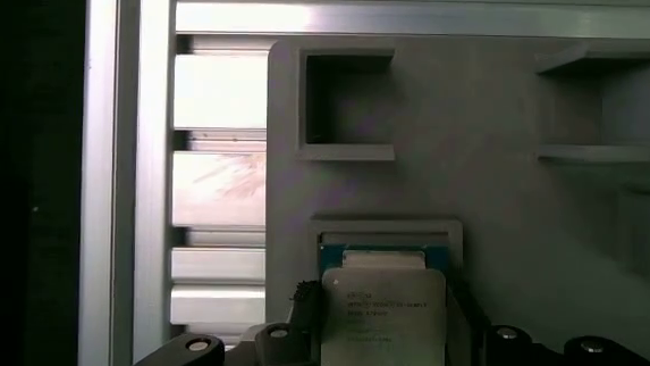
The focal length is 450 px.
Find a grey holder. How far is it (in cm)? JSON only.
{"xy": [618, 109], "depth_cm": 16.7}
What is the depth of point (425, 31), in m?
0.19
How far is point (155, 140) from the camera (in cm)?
18.5
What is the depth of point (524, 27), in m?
0.19
